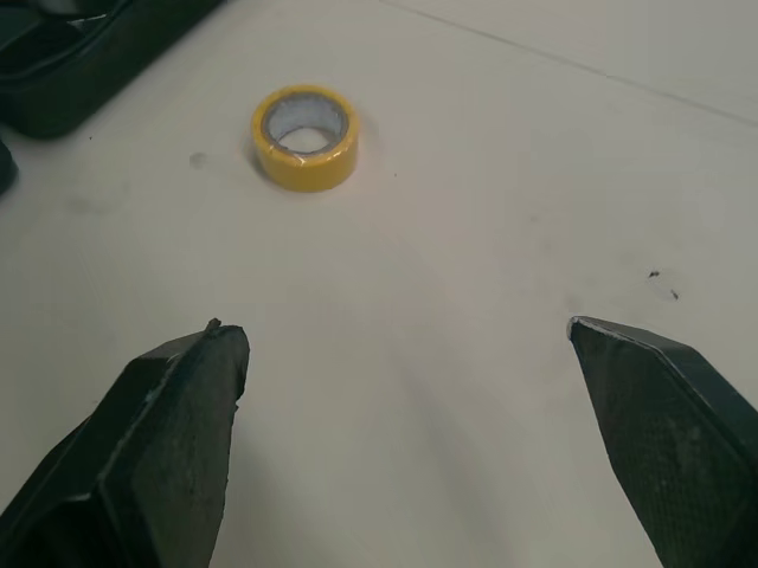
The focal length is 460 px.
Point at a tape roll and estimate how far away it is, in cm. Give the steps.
Position in the image: (299, 107)
Opposite edges: (254, 138), (357, 138)
Size in pixels = 357 - 254 = 103 px
Actual size ≈ 3.9 cm
Depth = focal length × actual size / size in pixels = 460 × 3.9 / 103 = 17.4 cm
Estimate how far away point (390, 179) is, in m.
0.185
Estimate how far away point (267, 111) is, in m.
0.180
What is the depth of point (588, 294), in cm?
16.6
